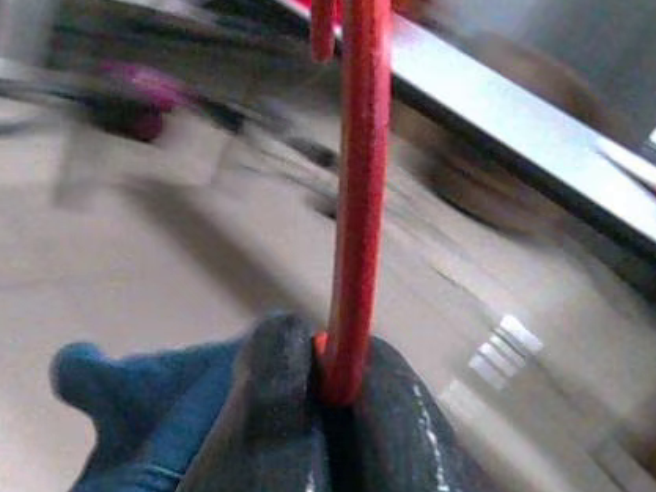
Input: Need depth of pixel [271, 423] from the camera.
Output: 0.06 m
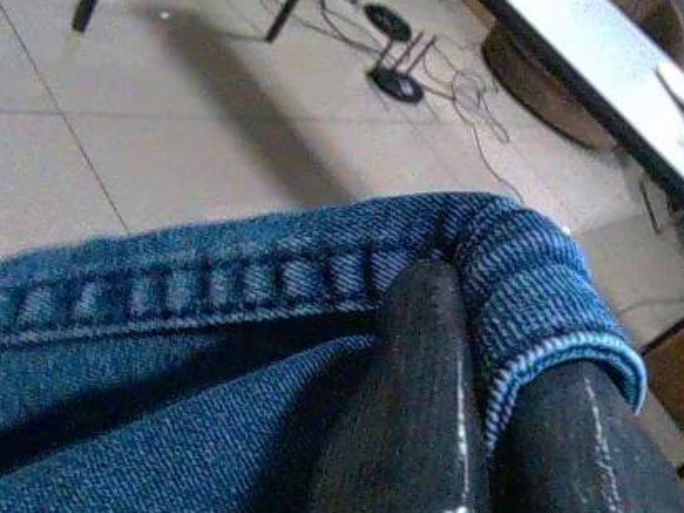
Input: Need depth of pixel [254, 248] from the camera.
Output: 0.12 m
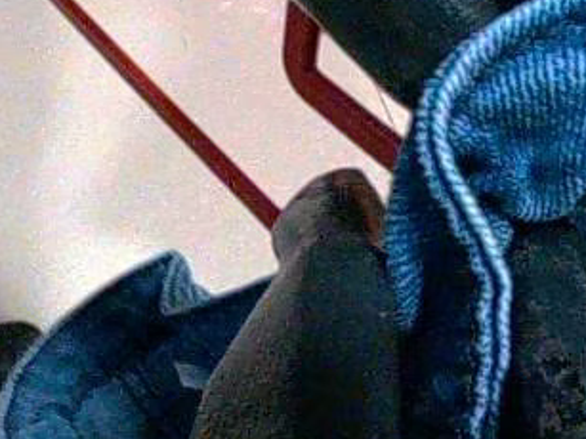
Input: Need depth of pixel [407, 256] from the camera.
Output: 0.07 m
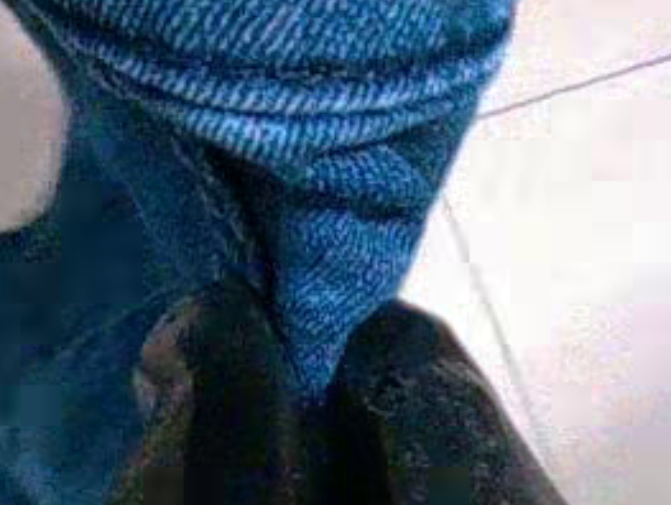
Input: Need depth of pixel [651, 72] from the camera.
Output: 1.04 m
